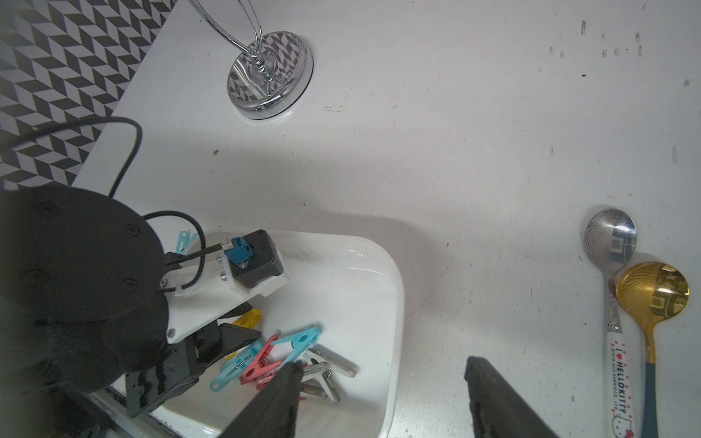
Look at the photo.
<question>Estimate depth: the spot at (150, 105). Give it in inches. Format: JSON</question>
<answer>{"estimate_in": 17.7}</answer>
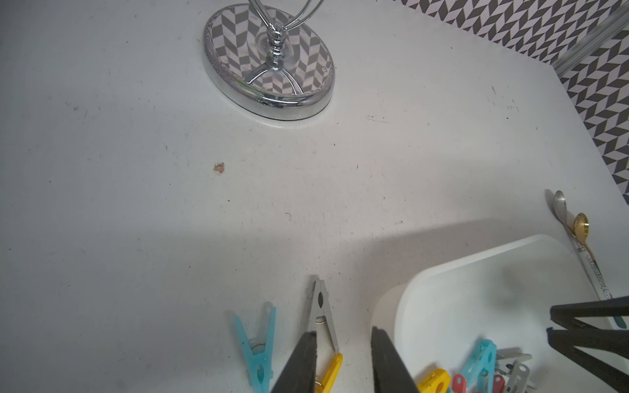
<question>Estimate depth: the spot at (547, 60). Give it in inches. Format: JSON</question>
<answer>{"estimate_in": 24.8}</answer>
